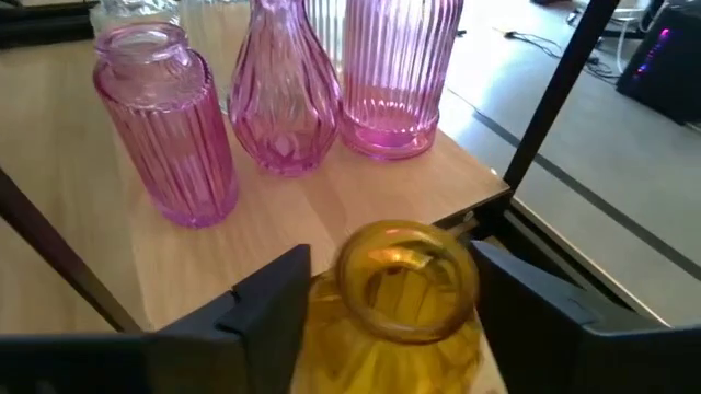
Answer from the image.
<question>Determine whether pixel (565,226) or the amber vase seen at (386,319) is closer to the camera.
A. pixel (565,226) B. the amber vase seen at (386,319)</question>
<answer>B</answer>
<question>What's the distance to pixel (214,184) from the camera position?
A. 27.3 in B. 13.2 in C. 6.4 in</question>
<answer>C</answer>
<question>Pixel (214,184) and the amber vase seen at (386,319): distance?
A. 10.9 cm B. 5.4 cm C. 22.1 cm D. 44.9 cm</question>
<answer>A</answer>
